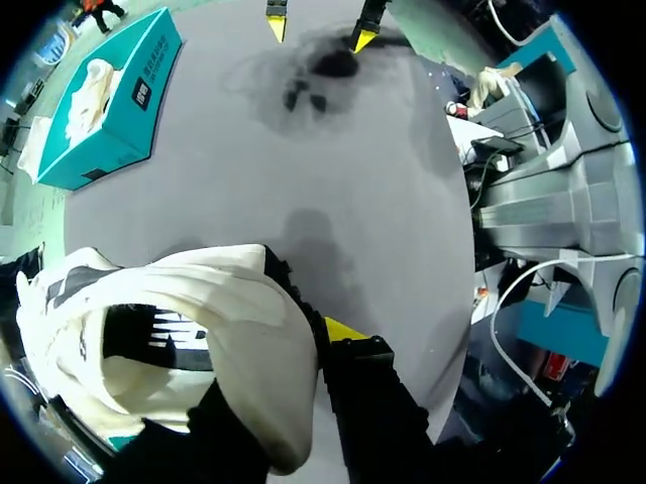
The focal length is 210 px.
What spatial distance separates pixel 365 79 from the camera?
1.117 ft

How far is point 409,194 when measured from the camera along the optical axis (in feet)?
1.150

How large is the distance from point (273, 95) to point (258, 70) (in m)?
0.083

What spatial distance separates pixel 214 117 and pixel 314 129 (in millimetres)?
182

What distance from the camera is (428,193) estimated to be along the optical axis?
0.356m

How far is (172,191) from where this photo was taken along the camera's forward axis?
0.294m

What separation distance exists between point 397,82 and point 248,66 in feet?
1.045

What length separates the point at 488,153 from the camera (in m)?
0.582

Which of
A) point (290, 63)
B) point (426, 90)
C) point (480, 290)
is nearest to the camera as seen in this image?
point (290, 63)

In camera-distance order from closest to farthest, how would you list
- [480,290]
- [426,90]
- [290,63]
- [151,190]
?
[151,190] → [290,63] → [426,90] → [480,290]

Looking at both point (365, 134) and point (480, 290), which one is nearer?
point (365, 134)

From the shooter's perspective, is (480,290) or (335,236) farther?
(480,290)

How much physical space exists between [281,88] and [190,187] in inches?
9.49

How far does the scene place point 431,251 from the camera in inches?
14.06

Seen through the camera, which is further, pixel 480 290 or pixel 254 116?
pixel 480 290

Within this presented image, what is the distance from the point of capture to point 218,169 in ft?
1.004

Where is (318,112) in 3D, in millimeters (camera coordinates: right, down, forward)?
(5, -227, 328)

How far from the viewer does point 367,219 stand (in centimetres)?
34.0

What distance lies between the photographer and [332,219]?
0.332 m

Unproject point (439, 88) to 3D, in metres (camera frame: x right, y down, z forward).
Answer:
(1.034, -1.280, 1.213)

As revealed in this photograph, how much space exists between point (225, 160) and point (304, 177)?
13.3cm

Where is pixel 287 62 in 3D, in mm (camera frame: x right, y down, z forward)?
(-58, -366, 319)

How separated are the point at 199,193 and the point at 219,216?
54mm
